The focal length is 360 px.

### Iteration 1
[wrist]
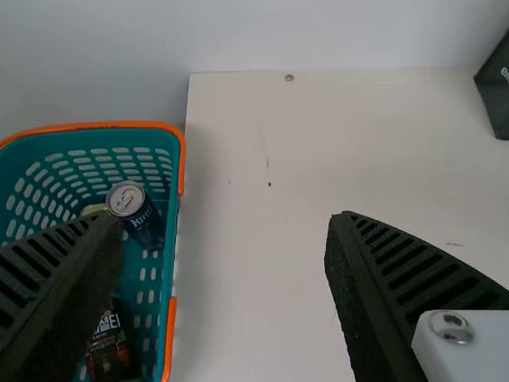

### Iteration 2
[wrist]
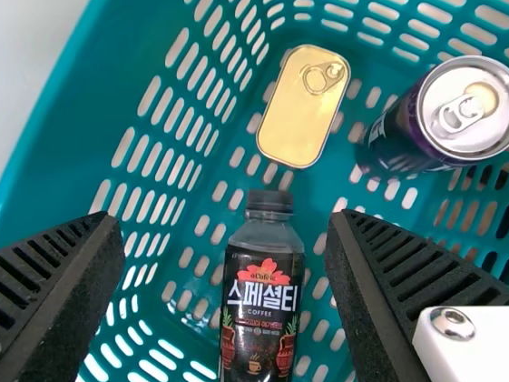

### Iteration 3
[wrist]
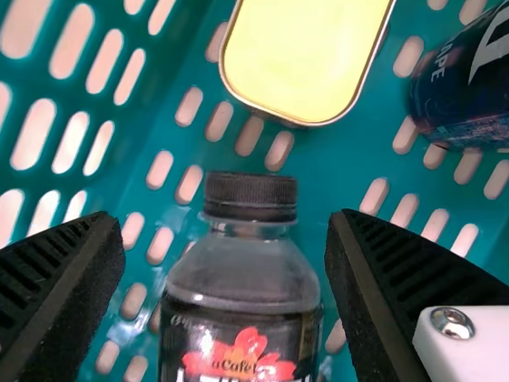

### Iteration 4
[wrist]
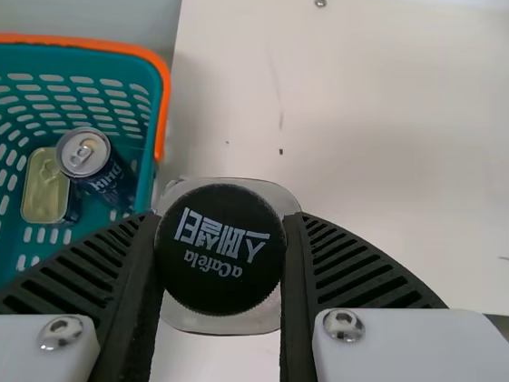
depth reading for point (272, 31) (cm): 42.7
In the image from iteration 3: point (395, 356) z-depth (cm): 6.7
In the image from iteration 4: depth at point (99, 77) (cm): 38.8
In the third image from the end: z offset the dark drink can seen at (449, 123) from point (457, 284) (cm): 10.4
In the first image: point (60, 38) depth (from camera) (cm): 54.1
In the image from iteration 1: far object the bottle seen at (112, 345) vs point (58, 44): point (58, 44)
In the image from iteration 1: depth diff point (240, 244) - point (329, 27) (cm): -7.4
